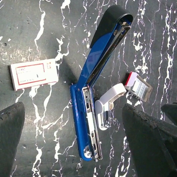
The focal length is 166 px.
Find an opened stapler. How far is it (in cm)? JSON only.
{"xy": [96, 62], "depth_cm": 22.5}
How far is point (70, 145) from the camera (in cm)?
30.9
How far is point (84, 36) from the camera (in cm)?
30.6
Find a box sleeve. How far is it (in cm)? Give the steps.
Position in the image: (34, 74)
Endpoints: (11, 78), (56, 68)
Span in the image = sqrt((56 - 11)^2 + (78 - 68)^2) = 46 px
Physical span: about 7.0 cm
Depth = focal length * physical span / span in the image = 166 * 7.0 / 46 = 25.3 cm
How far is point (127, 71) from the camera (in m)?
0.366
